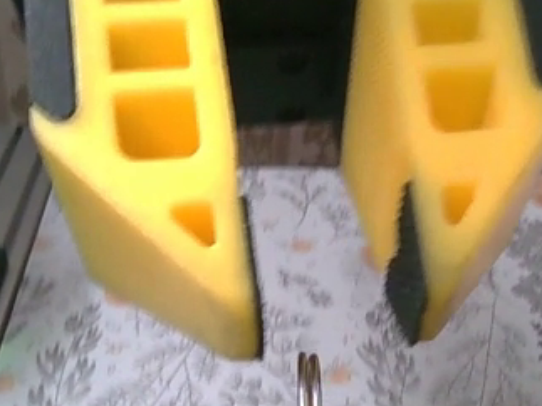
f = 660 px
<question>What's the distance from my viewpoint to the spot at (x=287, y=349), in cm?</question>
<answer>42.4 cm</answer>
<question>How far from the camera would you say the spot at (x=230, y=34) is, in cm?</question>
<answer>14.2 cm</answer>
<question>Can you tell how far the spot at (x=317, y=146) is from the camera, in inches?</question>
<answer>28.2 in</answer>
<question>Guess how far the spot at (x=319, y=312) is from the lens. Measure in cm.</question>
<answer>45.8 cm</answer>
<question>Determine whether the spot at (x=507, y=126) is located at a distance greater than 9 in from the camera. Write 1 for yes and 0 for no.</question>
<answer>0</answer>
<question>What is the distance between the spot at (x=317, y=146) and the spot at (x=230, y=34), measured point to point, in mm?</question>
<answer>577 mm</answer>
